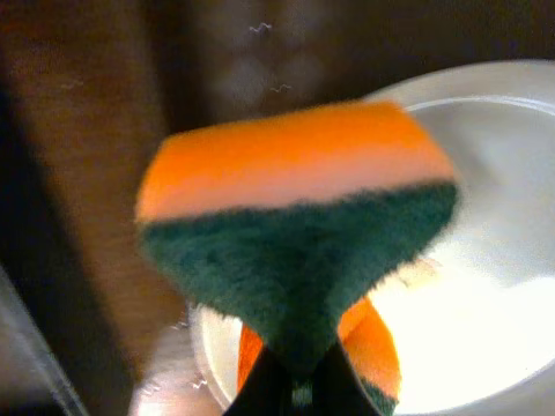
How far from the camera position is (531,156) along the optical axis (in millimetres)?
120

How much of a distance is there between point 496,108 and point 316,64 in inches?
2.27

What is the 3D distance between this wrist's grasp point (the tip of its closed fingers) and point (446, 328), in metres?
0.092

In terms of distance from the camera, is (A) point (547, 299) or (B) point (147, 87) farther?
(A) point (547, 299)

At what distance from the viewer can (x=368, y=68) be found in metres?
0.114

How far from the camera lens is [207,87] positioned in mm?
123

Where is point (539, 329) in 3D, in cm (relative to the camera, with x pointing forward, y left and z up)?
(15.4, -11.4, -5.3)

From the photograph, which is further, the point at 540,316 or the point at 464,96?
the point at 540,316

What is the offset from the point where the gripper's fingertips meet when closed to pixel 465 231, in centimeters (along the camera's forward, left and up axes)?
(4.0, -6.4, 2.5)

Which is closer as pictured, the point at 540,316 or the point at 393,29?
the point at 393,29

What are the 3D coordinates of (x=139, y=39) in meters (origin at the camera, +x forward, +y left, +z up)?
(0.116, 0.041, 0.051)

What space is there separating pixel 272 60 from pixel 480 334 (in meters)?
0.141

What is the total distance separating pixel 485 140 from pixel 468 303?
0.071 metres

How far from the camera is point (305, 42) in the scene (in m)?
0.113

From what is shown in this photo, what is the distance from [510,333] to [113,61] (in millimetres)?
186

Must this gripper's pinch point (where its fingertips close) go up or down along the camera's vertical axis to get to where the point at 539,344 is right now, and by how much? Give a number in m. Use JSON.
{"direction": "down", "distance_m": 0.027}

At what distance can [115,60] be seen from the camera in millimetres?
120

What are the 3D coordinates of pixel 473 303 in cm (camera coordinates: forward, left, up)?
(14.9, -8.1, -4.0)

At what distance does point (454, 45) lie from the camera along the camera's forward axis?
4.27 inches

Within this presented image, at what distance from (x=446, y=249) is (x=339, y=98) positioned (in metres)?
0.070

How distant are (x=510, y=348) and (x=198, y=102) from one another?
166mm

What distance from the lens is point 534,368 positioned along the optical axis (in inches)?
6.43

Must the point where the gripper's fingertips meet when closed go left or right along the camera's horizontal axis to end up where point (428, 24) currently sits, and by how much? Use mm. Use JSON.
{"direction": "right", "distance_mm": 38}

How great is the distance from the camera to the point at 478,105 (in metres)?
0.110

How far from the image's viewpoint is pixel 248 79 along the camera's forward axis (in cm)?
12.1
